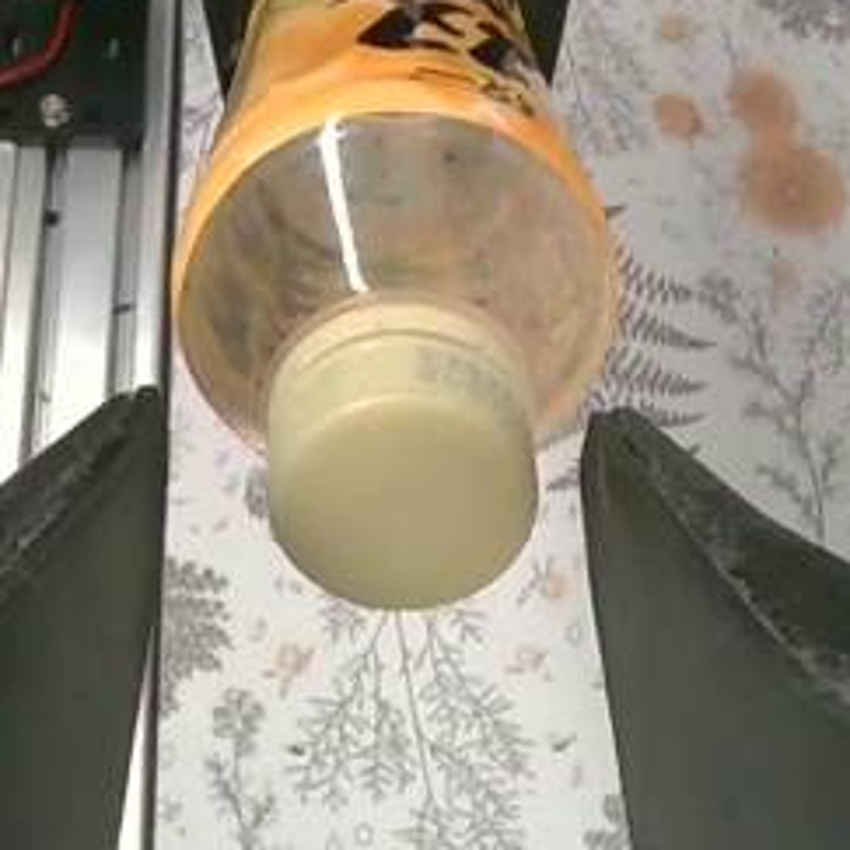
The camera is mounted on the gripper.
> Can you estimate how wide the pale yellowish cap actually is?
The pale yellowish cap is approximately 1.1 inches in width.
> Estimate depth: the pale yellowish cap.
From the lens, the pale yellowish cap is about 5.6 inches away.
